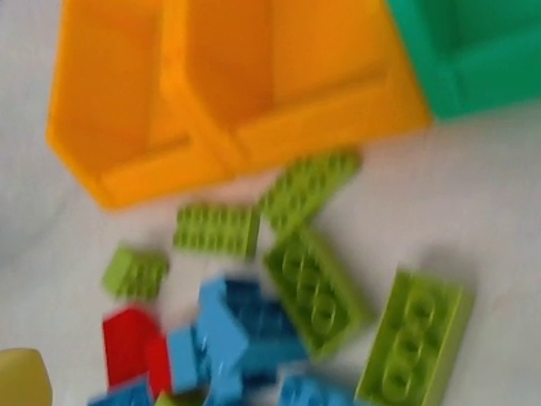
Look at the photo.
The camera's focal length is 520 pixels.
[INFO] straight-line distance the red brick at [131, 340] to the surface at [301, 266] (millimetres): 139
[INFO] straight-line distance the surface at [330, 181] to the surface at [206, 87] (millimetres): 85
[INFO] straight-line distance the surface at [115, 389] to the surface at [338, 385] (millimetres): 152
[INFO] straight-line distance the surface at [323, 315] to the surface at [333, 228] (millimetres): 51
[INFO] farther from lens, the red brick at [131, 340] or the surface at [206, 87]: red brick at [131, 340]
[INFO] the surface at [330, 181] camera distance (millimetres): 285
